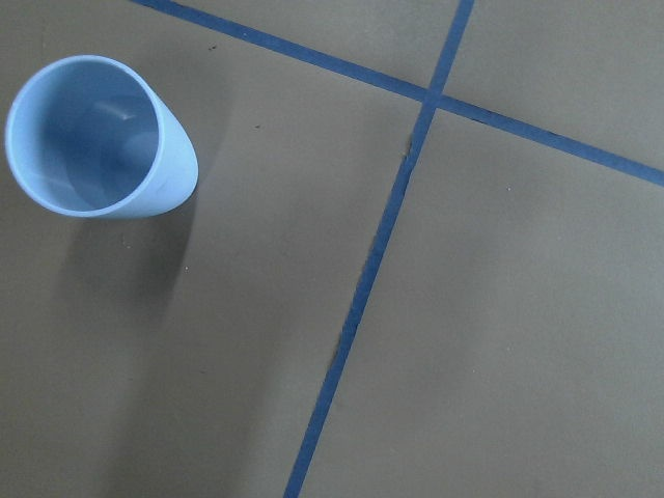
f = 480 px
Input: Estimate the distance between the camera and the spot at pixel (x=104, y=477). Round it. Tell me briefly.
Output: Roughly 0.33 m from the viewpoint.
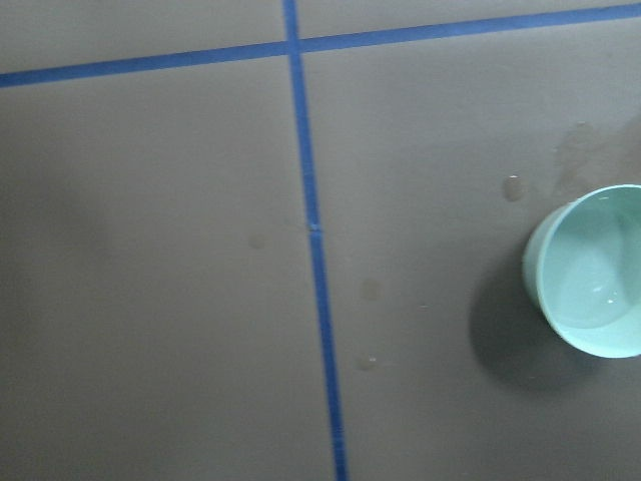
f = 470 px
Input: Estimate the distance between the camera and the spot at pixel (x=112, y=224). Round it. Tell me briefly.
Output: Roughly 0.34 m from the viewpoint.
